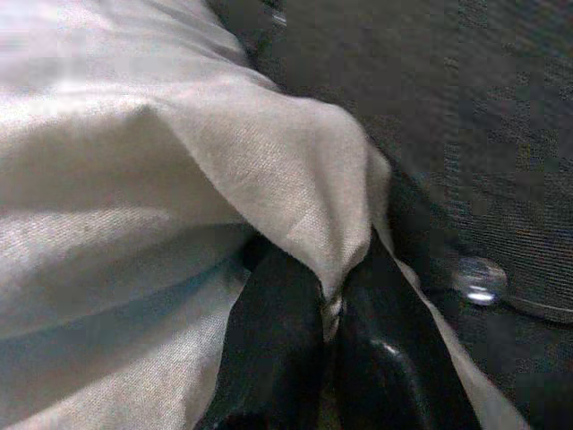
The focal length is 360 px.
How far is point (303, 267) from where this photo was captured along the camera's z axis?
66 millimetres

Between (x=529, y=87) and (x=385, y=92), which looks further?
(x=385, y=92)

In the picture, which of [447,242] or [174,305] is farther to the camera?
[447,242]

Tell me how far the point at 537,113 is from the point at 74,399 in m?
0.155

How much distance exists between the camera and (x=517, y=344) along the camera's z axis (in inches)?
5.62

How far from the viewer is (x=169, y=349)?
79 millimetres

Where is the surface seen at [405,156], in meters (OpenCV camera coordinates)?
(0.058, -0.027, 0.178)

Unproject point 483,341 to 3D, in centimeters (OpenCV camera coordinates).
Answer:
(8.3, 5.5, 15.4)

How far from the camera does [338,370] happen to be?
0.066 metres

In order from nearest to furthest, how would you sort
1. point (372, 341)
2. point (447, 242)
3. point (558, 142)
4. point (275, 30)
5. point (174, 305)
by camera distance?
point (372, 341) → point (174, 305) → point (558, 142) → point (447, 242) → point (275, 30)

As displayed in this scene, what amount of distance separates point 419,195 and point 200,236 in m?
0.128

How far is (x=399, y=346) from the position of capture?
0.057 meters

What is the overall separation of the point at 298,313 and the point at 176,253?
29mm

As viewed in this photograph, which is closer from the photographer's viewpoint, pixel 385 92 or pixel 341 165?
pixel 341 165

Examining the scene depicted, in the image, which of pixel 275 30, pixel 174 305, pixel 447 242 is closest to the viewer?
pixel 174 305

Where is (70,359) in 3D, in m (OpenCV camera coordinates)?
(-0.044, 0.030, 0.074)

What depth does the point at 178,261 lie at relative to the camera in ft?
0.248

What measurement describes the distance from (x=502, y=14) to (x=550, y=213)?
0.238 feet

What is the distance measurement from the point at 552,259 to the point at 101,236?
0.463 feet

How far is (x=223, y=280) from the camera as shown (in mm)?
84

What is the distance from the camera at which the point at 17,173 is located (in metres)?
0.061

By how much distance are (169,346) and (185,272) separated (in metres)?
0.017

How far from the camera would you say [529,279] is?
135mm
